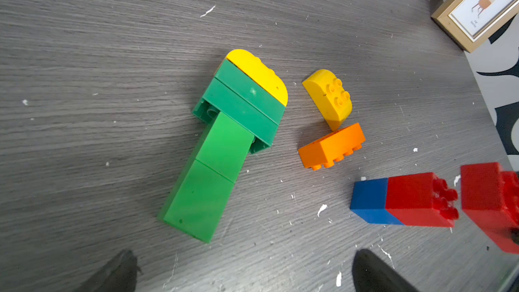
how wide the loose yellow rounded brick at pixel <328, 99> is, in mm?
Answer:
35 millimetres, roughly.
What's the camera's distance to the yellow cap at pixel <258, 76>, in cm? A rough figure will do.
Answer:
It's 18 centimetres away.
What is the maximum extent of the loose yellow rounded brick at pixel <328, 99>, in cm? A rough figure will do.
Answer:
Looks like 6 centimetres.
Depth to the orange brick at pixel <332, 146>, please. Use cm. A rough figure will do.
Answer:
20 centimetres.
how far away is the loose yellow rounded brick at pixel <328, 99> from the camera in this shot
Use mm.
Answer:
That's 238 millimetres.
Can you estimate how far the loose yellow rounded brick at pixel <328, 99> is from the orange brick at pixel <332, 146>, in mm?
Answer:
I get 57 millimetres.
